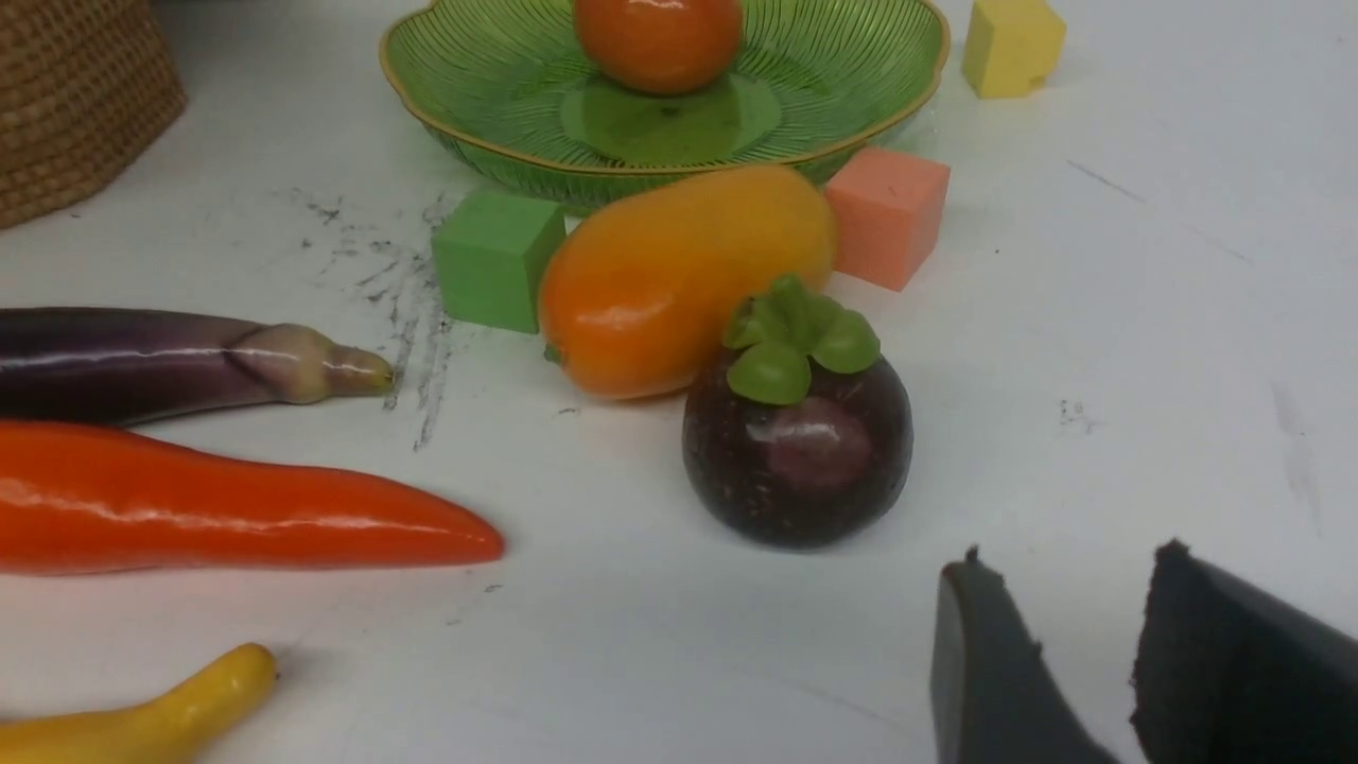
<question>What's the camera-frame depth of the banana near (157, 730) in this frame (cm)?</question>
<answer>21.5 centimetres.</answer>
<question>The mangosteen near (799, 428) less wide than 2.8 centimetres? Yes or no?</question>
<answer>No.</answer>
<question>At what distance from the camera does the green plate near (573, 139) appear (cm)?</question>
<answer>44.3 centimetres.</answer>
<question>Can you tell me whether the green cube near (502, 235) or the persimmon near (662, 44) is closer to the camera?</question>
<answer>The green cube.</answer>
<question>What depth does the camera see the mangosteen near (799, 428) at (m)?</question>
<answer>0.237 metres.</answer>
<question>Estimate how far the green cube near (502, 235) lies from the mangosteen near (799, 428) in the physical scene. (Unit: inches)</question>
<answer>5.6 inches.</answer>
